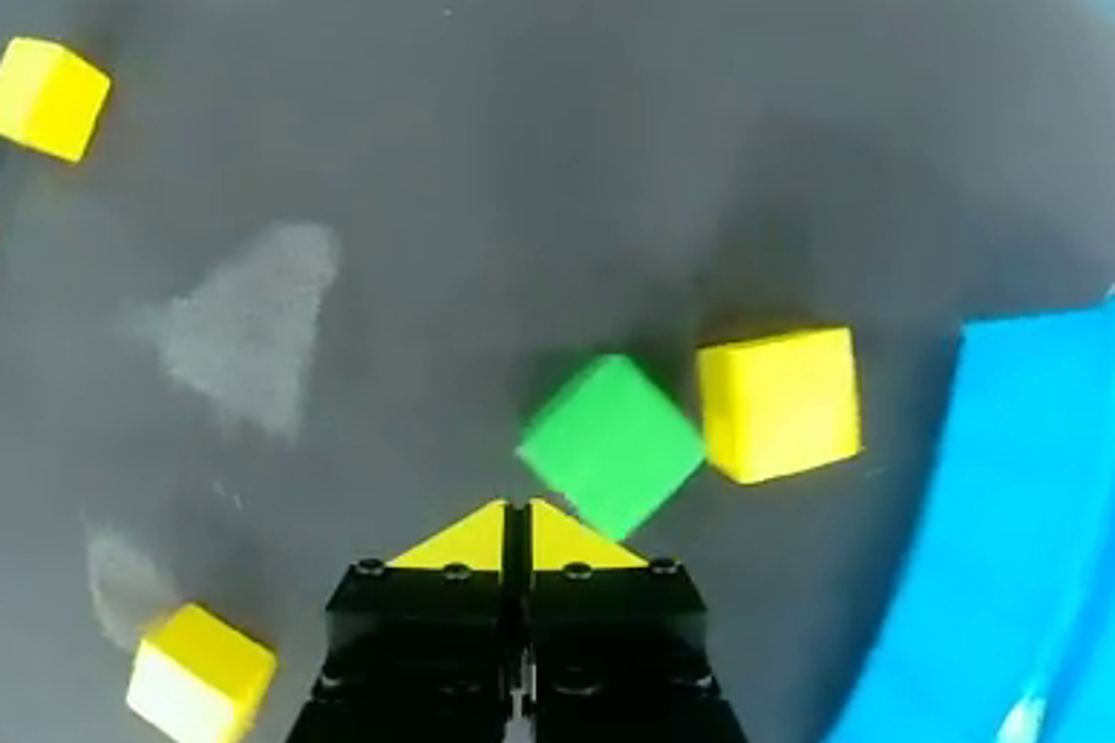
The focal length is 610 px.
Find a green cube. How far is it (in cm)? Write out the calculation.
Location: (609, 444)
Opposite edges: (558, 392), (666, 500)
Apparent size = sqrt((666 - 558)^2 + (500 - 392)^2) = 153 px
Actual size ≈ 3.2 cm
Distance from the camera = focal length * actual size / apparent size = 610 * 3.2 / 153 = 12.8 cm
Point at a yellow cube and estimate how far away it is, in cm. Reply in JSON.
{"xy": [782, 401], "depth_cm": 12.0}
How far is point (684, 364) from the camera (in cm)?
15.1
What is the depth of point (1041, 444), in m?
0.11
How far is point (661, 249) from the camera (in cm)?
15.3
